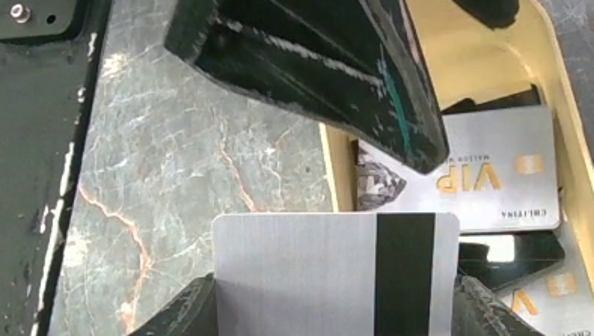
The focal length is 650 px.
Operator: In terms of distance to the camera, which is greater: point (582,73) or point (273,309)?
Robot: point (582,73)
Operator: need distance point (273,309) to point (519,279)
(Unit: millimeters) No need to be exact. Number only.
Robot: 152
Operator: Quick one: how much further out is point (263,190) than point (383,237)? (Unit: millimeters) No need to be exact. Number only.
Robot: 184
Operator: So how far away from us is point (235,21) in this picture? (Unit: millimeters) No need to be exact. Number only.
Robot: 177
Operator: Point (519,279) farther than point (223,327) by? (Unit: millimeters) No need to be exact. Number only.
Robot: 116
